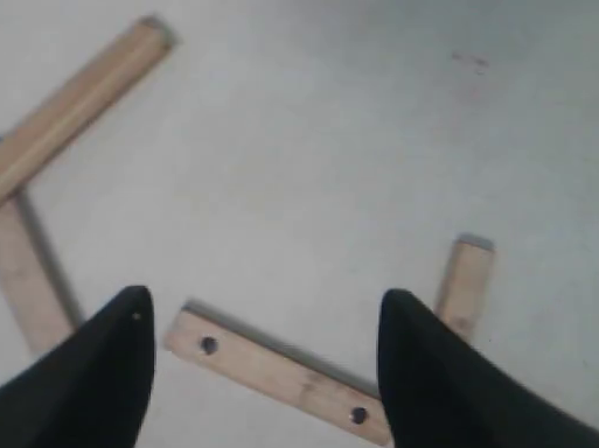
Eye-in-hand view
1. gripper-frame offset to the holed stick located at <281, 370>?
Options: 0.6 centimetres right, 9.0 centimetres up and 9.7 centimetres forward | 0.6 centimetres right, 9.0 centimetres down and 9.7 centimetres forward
0.6 centimetres right, 9.0 centimetres down and 9.7 centimetres forward
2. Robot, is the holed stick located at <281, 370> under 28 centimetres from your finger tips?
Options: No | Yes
Yes
